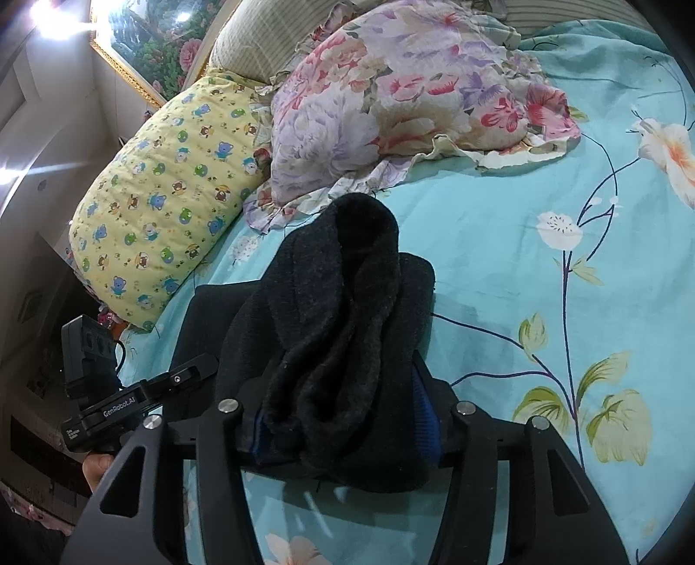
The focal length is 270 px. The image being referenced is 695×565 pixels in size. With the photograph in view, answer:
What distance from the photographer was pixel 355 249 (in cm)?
11.2

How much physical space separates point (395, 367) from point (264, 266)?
0.896ft

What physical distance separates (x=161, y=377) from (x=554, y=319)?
0.872 ft

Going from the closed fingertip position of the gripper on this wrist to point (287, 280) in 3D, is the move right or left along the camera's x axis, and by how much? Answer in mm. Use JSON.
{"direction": "left", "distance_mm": 25}

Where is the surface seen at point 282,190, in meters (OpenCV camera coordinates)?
(-0.092, -0.146, 0.379)

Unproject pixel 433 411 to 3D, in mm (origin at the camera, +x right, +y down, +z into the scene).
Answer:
(28, 40, 75)

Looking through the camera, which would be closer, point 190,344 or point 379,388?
point 379,388

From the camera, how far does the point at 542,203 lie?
0.466 feet

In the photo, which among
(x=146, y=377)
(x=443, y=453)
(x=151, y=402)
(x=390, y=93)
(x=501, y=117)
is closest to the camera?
(x=443, y=453)

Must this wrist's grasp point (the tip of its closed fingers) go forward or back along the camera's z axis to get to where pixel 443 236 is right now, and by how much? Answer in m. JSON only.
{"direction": "forward", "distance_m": 0.055}

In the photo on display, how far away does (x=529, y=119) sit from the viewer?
16.8 centimetres

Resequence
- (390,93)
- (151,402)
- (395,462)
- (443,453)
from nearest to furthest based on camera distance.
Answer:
(443,453) → (395,462) → (151,402) → (390,93)

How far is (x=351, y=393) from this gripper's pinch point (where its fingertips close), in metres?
0.04

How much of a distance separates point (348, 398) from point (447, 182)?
19.9 centimetres

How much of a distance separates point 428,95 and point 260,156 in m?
0.32

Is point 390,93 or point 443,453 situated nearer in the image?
point 443,453

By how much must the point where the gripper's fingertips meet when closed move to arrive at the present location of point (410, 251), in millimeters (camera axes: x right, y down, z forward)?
(49, -64, 69)

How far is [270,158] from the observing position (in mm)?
420

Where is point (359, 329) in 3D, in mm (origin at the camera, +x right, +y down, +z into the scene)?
(5, 16, 98)

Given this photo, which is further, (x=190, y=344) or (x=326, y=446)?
(x=190, y=344)

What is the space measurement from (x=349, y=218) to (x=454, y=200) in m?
0.12

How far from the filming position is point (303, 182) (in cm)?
35.1

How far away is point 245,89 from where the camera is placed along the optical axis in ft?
1.32

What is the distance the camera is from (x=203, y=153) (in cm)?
39.1

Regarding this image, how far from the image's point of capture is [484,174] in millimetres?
187

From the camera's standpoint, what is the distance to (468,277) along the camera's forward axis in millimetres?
157

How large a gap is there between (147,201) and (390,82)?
17.22 inches
